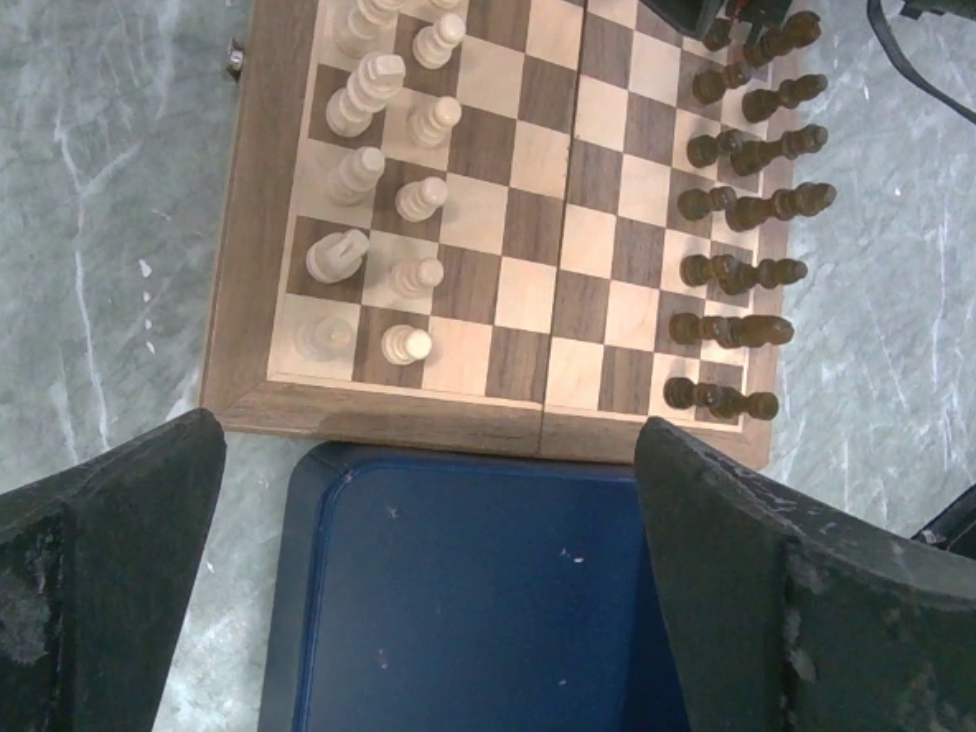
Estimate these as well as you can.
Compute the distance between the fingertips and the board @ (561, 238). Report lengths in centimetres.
19

